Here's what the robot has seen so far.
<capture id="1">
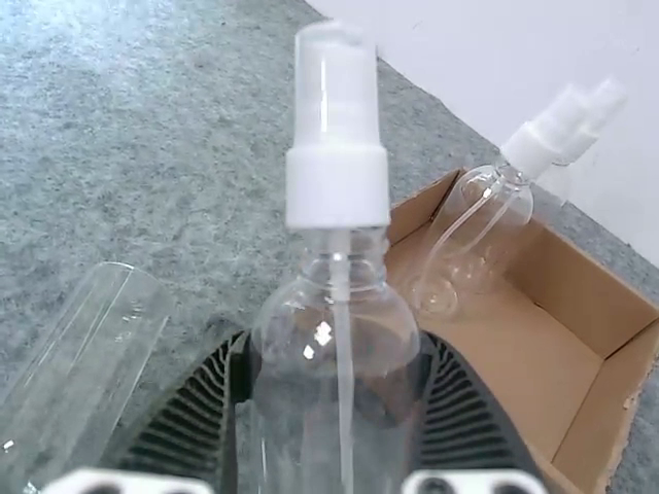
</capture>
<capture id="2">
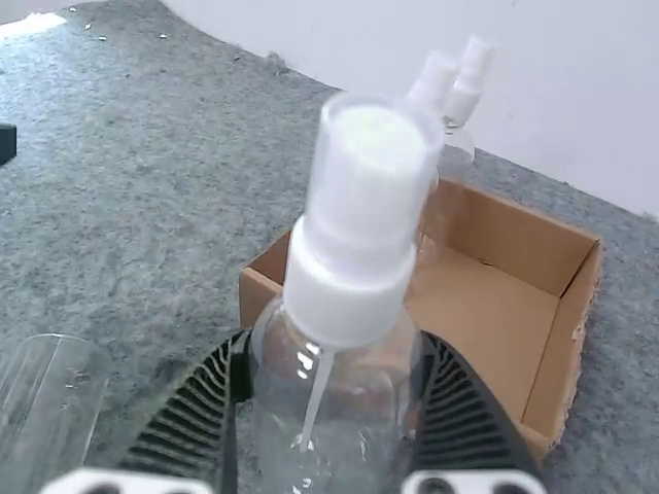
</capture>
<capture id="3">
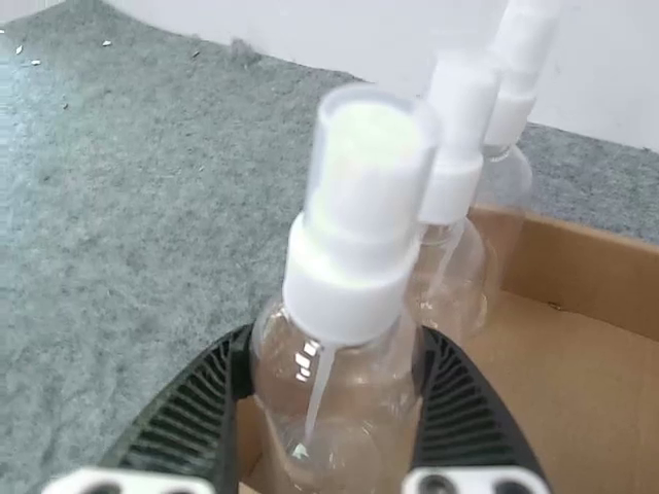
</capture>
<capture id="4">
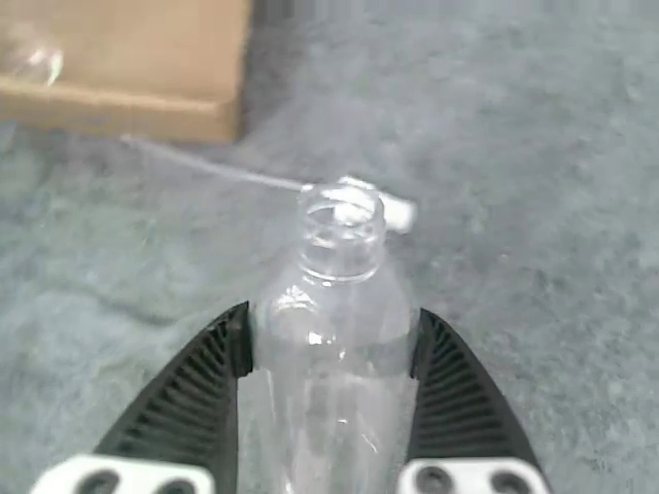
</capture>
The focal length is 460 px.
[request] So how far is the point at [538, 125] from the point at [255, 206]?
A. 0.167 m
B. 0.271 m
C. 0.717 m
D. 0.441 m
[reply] A
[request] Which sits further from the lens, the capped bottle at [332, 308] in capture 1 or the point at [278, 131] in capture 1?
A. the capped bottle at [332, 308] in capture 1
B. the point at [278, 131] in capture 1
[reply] B
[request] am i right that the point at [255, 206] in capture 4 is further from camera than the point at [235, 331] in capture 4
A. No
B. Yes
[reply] B
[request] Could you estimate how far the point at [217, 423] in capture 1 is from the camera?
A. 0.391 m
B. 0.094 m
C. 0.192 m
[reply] B
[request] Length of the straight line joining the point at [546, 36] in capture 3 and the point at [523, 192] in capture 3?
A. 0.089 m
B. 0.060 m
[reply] B
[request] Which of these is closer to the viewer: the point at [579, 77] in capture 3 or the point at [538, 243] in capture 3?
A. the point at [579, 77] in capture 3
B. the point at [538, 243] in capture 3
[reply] B
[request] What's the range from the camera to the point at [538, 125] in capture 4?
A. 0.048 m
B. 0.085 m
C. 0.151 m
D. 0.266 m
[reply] D
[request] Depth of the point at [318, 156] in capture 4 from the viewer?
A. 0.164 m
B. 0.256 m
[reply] B
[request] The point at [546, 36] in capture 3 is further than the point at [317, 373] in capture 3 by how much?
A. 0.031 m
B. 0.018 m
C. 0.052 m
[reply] A
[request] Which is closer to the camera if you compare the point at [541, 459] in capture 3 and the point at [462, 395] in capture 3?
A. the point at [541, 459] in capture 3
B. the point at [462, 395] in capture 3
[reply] B
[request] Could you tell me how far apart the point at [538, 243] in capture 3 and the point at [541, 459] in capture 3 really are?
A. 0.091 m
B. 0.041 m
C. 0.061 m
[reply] A
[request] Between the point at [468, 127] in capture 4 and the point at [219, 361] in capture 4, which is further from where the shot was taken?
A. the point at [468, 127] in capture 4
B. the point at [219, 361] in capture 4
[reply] A
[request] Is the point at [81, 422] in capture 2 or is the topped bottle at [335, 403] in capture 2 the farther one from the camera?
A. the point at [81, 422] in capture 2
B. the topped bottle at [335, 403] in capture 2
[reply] A
